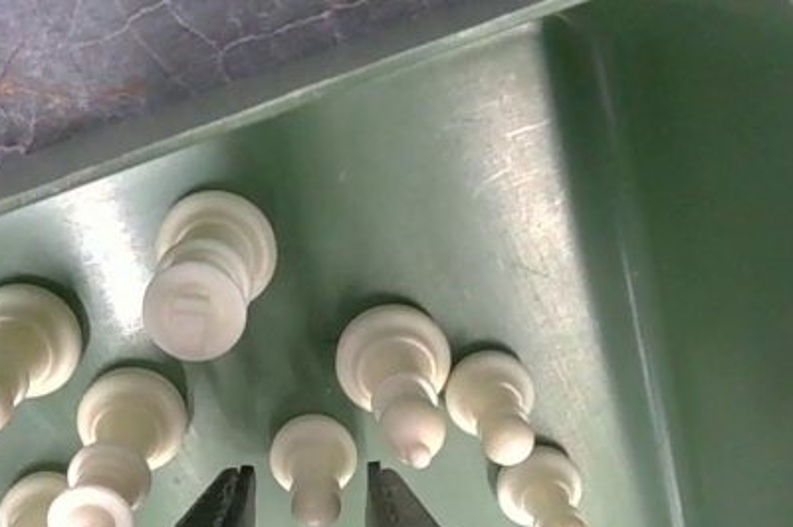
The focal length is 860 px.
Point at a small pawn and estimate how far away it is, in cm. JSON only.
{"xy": [314, 456], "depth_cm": 15.2}
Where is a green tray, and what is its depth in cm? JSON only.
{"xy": [734, 302], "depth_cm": 11.5}
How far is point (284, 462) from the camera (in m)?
0.155
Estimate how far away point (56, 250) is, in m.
0.143
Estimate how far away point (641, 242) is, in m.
0.144
